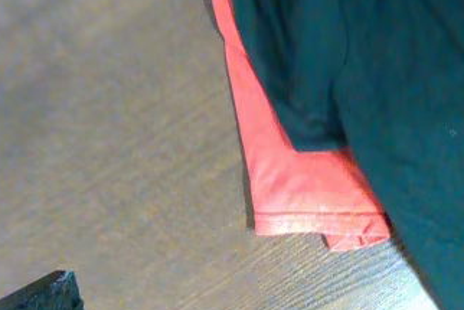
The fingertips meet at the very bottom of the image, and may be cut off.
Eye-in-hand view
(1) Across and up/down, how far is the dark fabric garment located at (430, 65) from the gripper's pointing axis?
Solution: 90 millimetres to the right, 26 millimetres down
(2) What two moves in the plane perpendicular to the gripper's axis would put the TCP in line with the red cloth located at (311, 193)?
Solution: 7 millimetres to the right, 111 millimetres down
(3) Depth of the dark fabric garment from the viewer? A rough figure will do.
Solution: Roughly 328 millimetres
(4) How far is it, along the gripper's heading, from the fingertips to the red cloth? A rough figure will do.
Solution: Roughly 212 millimetres
